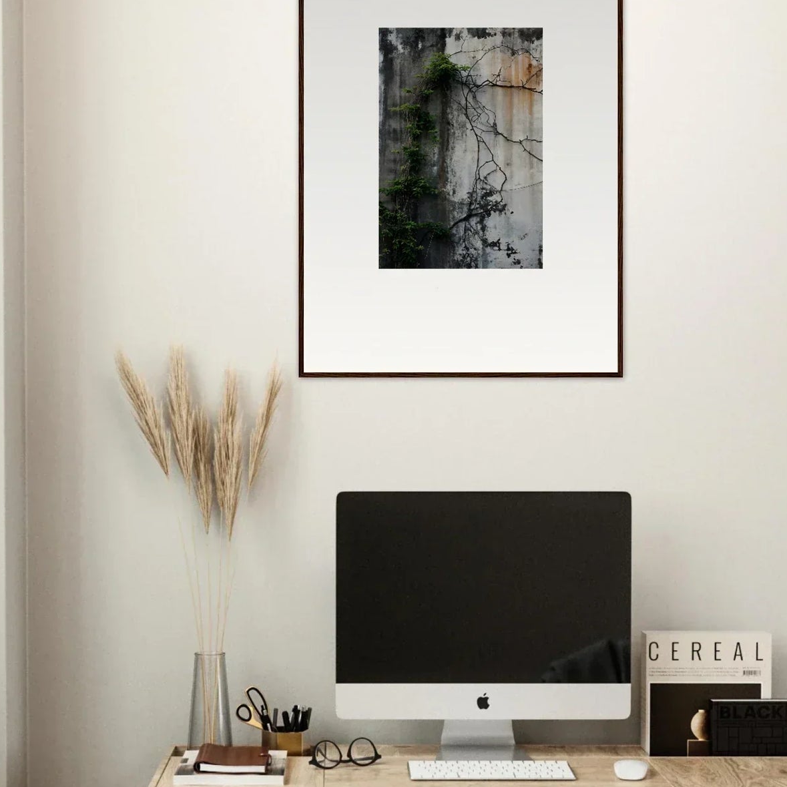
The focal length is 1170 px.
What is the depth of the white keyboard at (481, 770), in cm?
202.7
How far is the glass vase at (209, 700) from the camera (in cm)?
216.4
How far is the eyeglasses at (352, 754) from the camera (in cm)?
218.0
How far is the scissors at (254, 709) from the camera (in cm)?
223.6
